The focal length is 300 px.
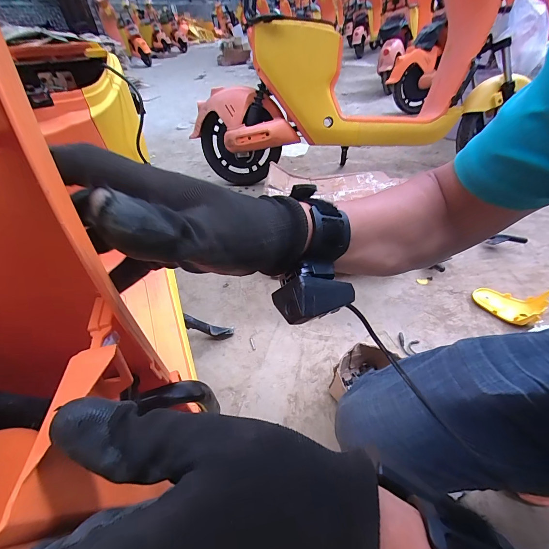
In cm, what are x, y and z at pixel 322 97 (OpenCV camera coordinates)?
(17.4, -63.9, 107.5)

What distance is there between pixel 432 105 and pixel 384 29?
1022mm

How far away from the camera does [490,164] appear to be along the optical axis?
254 mm

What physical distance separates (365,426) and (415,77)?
1.93 meters

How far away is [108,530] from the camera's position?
9.8cm

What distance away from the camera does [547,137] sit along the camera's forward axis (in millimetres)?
220

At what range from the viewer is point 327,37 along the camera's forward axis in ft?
3.24

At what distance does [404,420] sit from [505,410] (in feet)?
0.33

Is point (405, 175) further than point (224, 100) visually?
Yes

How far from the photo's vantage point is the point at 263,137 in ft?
3.79

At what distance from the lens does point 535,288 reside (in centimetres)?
83.0

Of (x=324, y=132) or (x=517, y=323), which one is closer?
(x=517, y=323)

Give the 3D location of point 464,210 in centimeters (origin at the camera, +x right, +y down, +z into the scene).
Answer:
(18.7, -6.3, 29.3)

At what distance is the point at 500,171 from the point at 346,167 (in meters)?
1.25

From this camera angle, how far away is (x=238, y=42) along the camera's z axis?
2.17 m

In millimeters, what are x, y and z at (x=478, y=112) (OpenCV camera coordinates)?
(743, -592, 1085)

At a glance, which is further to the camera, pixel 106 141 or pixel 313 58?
pixel 313 58

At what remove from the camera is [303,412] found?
2.127 ft

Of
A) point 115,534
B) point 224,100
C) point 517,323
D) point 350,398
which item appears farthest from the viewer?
point 224,100

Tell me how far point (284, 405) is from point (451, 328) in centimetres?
48.1

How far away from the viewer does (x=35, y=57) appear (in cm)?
59.7

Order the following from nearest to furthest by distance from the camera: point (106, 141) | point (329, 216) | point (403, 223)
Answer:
point (329, 216) → point (403, 223) → point (106, 141)

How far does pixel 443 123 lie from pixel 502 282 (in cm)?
61.3
